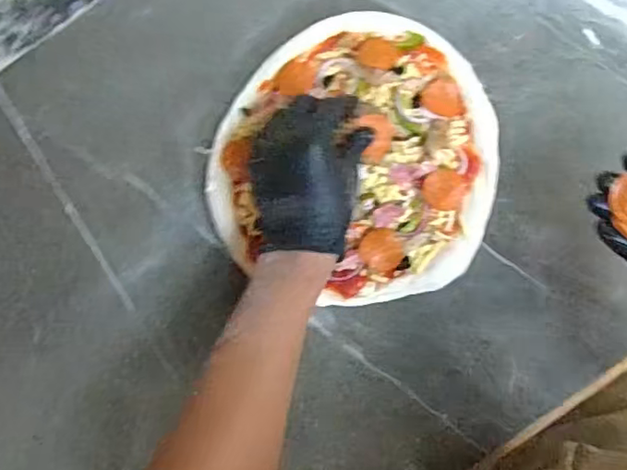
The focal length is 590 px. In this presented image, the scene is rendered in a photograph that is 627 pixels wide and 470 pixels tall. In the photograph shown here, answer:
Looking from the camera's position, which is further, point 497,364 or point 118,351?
point 118,351

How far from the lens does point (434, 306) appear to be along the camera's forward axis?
0.545m

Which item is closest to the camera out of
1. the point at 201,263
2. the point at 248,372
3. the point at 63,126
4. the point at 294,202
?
the point at 248,372

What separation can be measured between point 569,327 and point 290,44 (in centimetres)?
38.7

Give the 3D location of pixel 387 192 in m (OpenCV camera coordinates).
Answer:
(0.073, -0.041, 0.552)

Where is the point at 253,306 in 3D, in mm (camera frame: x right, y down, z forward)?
(-41, 53, 461)

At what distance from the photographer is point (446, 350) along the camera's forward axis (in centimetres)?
54.4

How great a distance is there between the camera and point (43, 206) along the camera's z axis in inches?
25.82

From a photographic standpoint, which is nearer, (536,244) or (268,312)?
(268,312)

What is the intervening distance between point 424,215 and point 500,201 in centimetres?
7.2

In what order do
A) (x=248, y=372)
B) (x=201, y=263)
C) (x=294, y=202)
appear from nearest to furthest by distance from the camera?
1. (x=248, y=372)
2. (x=294, y=202)
3. (x=201, y=263)

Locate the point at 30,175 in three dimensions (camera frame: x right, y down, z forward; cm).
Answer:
(-28.4, -6.2, 66.7)

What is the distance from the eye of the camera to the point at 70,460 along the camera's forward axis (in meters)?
0.625

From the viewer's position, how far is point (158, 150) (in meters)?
0.635

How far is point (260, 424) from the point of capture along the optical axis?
0.444 metres

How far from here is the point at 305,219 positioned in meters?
0.492

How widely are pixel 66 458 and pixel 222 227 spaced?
0.883ft

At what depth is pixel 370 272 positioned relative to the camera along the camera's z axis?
0.553 metres

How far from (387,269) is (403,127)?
0.442ft

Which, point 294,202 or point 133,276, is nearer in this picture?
point 294,202

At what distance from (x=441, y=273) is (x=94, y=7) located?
0.460 m

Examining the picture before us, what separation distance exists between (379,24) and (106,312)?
393 mm

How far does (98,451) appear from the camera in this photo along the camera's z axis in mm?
622
